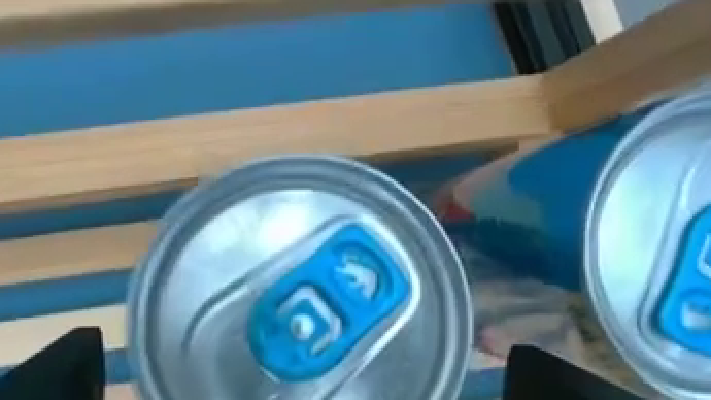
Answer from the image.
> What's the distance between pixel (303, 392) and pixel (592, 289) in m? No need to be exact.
0.05 m
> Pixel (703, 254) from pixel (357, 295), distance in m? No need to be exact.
0.06 m
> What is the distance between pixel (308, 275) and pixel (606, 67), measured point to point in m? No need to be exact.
0.13 m
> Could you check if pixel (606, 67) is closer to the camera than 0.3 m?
Yep
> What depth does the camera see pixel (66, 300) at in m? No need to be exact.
0.21 m
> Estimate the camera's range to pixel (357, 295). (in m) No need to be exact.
0.10 m
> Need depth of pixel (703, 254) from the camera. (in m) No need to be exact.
0.12 m
